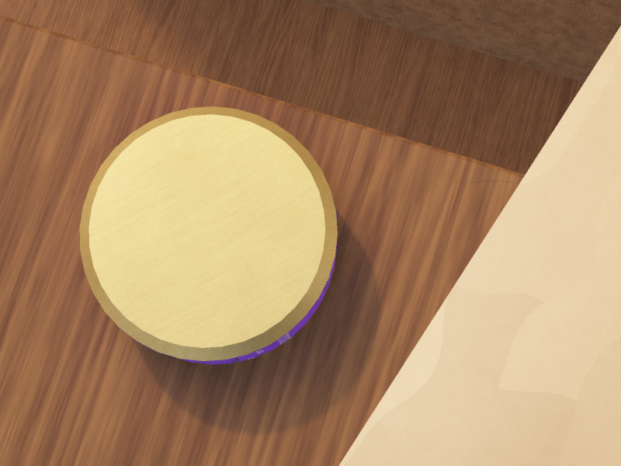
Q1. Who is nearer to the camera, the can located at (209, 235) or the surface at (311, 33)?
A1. The can located at (209, 235).

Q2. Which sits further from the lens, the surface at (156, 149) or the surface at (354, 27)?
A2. The surface at (354, 27).

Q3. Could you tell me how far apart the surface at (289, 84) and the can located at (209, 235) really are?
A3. Approximately 854 mm.

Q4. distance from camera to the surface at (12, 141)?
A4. Approximately 355 mm.

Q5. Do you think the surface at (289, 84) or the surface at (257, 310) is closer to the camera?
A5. The surface at (257, 310).

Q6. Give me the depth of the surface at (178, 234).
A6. Approximately 313 mm.

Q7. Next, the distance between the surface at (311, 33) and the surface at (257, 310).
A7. Approximately 890 mm.

